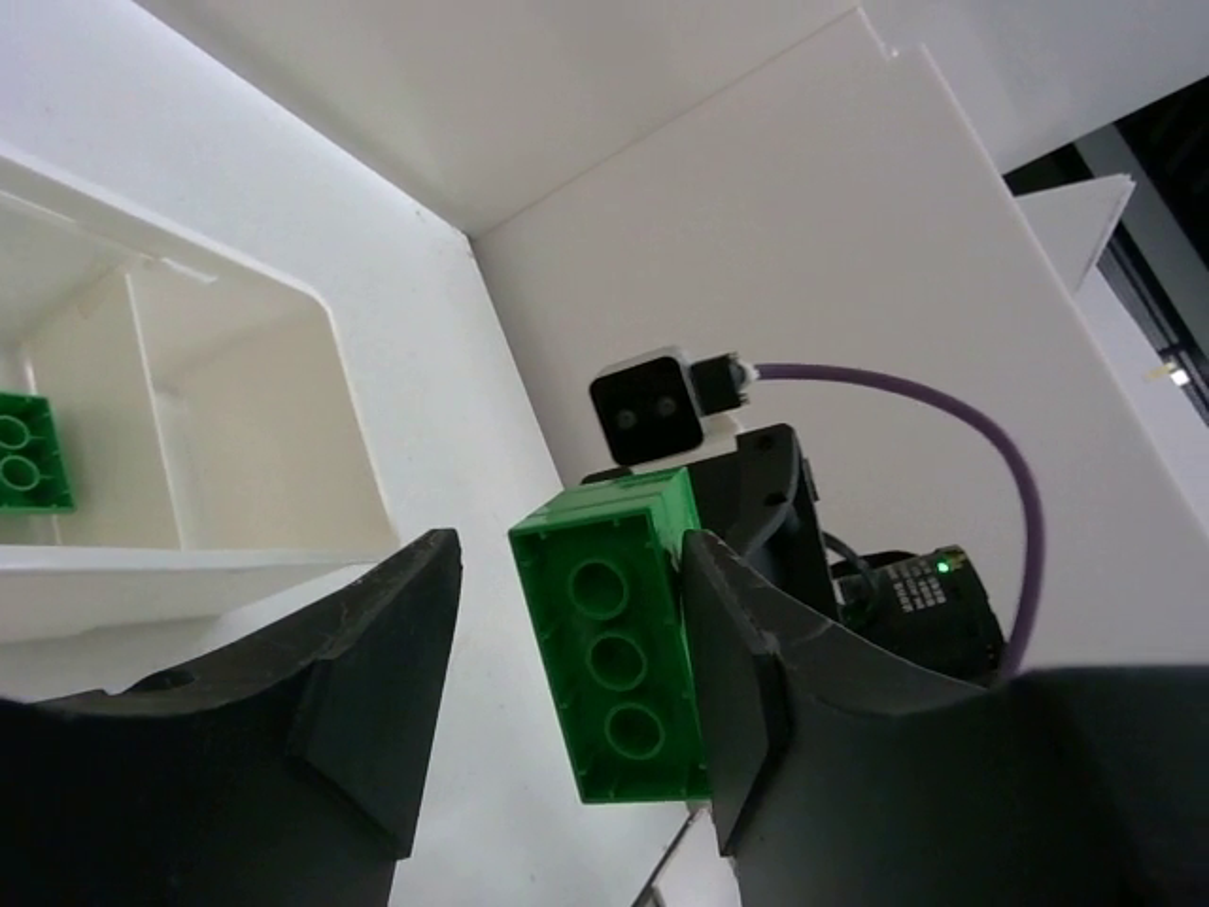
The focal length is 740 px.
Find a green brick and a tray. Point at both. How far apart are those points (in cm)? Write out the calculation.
Green brick: at (29, 452), depth ~ 27.1 cm
Tray: at (229, 418), depth ~ 36.2 cm
Difference across the image ~ 3.3 cm
Depth difference = 36.2 - 27.1 = 9.1 cm
Total distance = sqrt(difference across the image**2 + depth difference**2) = sqrt(3.3**2 + 9.1**2) = 9.7 cm
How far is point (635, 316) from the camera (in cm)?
85.0
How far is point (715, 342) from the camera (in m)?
0.817
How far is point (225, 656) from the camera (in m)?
0.083
